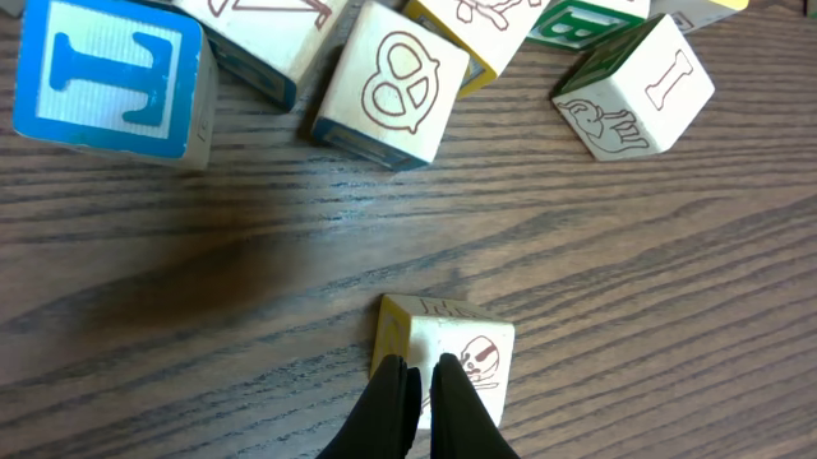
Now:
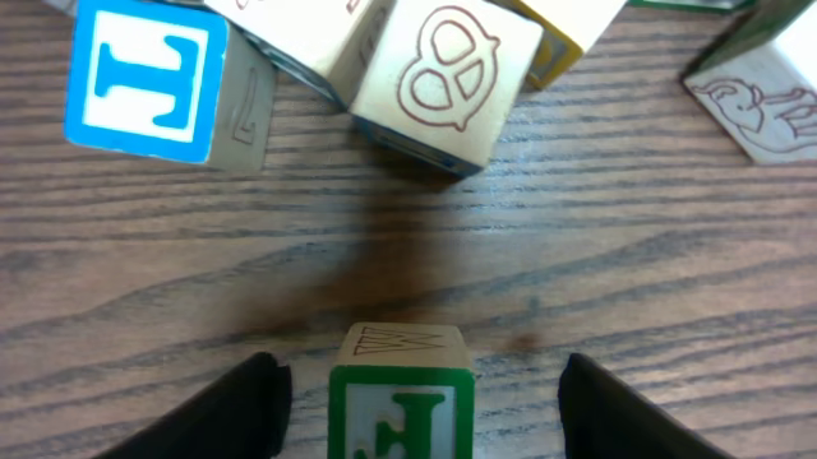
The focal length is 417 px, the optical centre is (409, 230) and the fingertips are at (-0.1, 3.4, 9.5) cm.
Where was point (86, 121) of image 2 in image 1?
[40, 114]
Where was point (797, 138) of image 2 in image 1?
[622, 143]
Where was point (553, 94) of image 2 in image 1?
[462, 104]
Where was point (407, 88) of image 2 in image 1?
[369, 97]
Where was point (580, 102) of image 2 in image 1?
[482, 111]
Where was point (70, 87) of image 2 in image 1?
[19, 76]
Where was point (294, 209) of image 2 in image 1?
[242, 204]
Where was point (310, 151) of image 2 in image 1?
[256, 148]
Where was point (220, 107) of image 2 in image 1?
[194, 106]
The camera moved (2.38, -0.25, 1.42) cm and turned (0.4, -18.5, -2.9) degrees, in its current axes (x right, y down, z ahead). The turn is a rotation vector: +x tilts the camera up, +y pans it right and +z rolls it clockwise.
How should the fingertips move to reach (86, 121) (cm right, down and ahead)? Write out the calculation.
Same point in image 1: (40, 114)
Lens distortion: small
Corrected for the turn = (40, 114) rotated by (-0.4, 18.5, 2.9) degrees = (237, 126)
Disparity in x = 237 - 86 = 151 px
Pixels from centre = 237 - 409 = -172 px
Depth = (focal length · move right - pixels from centre · move ahead) / disparity = (417 · 2.38 - (-172) · 1.42) / 151 = (992.46 - (-244.24)) / 151 = 1236.7 / 151 = 8.2 cm
Right of the camera ≈ -6.5 cm
Down from the camera ≈ -2.2 cm
Offset = (right, down, depth) - fingertips = (-6.5, -2.2, 8.2) - (-0.1, 3.4, 9.5) = (-6.4, -5.6, -1.3) cm
Between the fingers? no
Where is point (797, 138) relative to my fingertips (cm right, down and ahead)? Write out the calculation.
Same point in image 1: (622, 143)
Lens distortion: small
Corrected for the turn = (622, 143) rotated by (-0.4, 18.5, 2.9) degrees = (839, 141)
Disparity in x = 839 - 797 = 42 px
Pixels from centre = 839 - 409 = 430 px
Depth = (focal length · move right - pixels from centre · move ahead) / disparity = (417 · 2.38 - 430 · 1.42) / 42 = (992.46 - 610.6) / 42 = 381.86 / 42 = 9.1 cm
Right of the camera ≈ 8.6 cm
Down from the camera ≈ -2.0 cm
Offset = (right, down, depth) - fingertips = (8.6, -2.0, 9.1) - (-0.1, 3.4, 9.5) = (8.7, -5.4, -0.4) cm
Between the fingers? no
